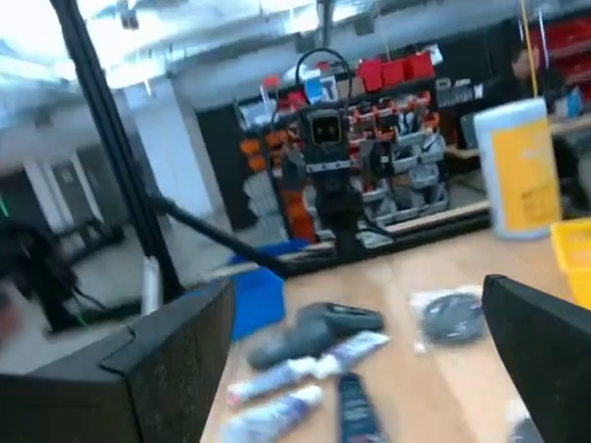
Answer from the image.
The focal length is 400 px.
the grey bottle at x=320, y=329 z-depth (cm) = 47.6
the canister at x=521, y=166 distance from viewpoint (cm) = 60.0
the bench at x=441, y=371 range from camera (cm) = 39.6
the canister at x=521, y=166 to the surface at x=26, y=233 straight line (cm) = 90.3
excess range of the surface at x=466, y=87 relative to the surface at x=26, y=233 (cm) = 272.4
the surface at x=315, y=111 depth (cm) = 61.4
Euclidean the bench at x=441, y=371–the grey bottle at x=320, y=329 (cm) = 14.4
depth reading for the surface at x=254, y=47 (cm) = 361.4
